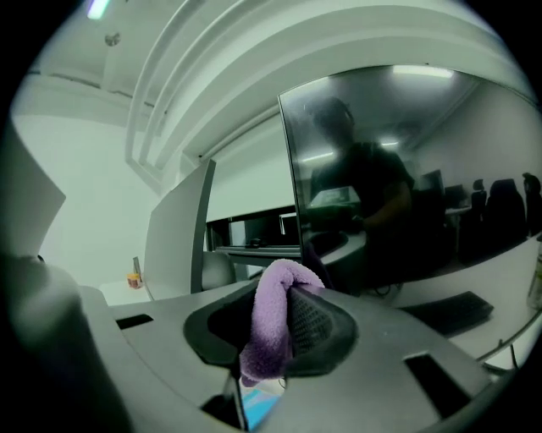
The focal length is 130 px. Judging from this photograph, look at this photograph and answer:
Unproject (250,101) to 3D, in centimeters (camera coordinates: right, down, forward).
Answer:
(-13.7, -68.2, 57.8)

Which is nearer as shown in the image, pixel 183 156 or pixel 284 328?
pixel 284 328

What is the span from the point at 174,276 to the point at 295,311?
0.213 metres

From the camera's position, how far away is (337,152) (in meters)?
0.094

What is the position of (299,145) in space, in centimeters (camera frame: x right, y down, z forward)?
(2.4, -7.0, 11.1)

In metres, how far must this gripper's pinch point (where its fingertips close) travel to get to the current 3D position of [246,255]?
0.749

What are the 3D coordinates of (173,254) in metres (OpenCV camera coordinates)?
(-0.187, 0.065, 0.198)

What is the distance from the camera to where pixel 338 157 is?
94mm

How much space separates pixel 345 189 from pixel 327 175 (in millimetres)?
19

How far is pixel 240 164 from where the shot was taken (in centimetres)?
78.6

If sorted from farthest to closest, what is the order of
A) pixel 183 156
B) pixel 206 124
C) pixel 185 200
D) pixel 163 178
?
1. pixel 163 178
2. pixel 183 156
3. pixel 206 124
4. pixel 185 200

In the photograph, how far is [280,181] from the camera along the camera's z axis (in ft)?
2.034

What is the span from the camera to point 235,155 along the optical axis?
822mm

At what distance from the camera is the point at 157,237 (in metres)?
0.290

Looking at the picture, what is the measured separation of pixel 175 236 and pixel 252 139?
2.505 feet

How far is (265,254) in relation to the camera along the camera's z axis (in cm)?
72.3

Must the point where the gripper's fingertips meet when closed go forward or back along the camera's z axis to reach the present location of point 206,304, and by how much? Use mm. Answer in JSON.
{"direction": "back", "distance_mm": 47}

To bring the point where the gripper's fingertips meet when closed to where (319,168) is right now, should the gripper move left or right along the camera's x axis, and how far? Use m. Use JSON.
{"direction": "right", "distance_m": 0.046}

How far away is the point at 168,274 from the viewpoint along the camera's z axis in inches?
7.80

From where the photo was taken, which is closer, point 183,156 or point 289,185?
point 289,185

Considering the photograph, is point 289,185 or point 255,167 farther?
point 255,167

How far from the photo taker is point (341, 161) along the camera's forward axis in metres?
0.093

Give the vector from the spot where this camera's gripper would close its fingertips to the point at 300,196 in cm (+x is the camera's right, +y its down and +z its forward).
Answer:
(3.1, -7.4, 0.8)

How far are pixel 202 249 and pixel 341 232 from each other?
0.568 feet

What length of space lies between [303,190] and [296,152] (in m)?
0.038

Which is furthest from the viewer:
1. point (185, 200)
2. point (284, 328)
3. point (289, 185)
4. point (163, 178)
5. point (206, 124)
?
point (163, 178)

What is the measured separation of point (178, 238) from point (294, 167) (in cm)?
21.9
